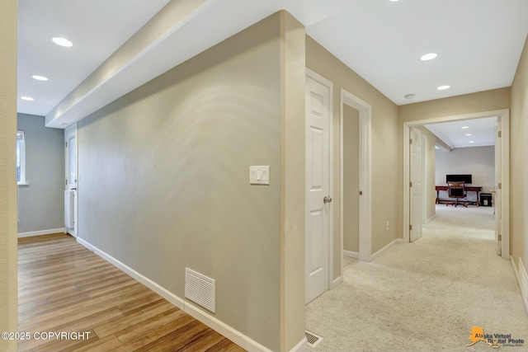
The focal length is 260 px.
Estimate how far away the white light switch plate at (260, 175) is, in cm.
174.5
